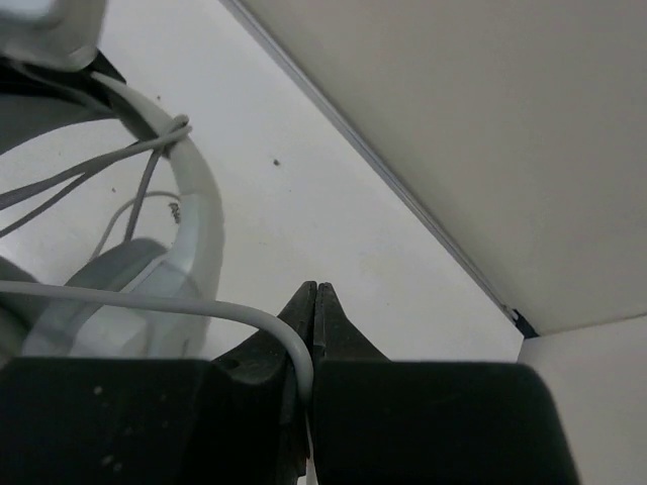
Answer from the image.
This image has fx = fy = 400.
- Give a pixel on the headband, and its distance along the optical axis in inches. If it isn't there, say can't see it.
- (199, 208), 8 inches
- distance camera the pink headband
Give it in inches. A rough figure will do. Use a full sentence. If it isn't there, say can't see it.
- can't see it
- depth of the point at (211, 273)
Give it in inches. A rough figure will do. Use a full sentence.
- The estimated depth of the point at (211, 273) from the camera is 8 inches.
